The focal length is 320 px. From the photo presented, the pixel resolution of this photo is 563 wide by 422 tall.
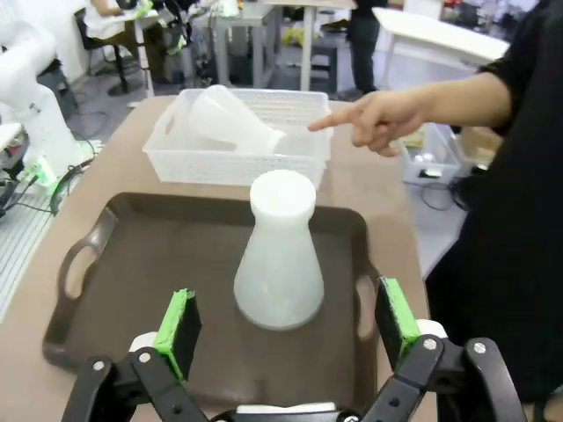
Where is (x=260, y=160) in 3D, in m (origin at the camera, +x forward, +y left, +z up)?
(0.455, 0.031, 0.083)

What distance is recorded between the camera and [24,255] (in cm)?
57.5

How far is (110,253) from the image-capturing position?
1.349 ft

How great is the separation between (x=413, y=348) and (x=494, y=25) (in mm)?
7234

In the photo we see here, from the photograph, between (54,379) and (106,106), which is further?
(106,106)

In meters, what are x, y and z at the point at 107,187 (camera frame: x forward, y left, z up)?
(0.505, 0.309, 0.053)

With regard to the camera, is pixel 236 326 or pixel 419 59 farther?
pixel 419 59

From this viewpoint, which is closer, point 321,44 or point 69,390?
point 69,390

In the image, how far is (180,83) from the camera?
8.819 feet

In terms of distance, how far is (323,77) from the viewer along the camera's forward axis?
261.7 centimetres

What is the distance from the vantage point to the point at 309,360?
32.4cm

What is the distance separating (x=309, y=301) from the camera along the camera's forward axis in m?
0.329

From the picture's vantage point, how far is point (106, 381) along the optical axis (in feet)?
0.247

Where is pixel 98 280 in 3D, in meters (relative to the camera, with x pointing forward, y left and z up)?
(0.382, 0.253, -0.085)

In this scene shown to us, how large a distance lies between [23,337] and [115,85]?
3149 mm

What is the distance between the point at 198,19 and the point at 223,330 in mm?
2111

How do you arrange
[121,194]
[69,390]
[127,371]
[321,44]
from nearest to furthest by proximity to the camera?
[127,371], [69,390], [121,194], [321,44]

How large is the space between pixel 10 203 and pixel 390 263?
0.921 m

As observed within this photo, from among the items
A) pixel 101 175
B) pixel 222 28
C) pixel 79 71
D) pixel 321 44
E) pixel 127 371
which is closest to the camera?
pixel 127 371

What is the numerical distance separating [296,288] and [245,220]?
0.561 feet

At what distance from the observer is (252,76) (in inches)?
93.08

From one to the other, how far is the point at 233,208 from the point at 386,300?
350 mm

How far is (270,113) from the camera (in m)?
0.605
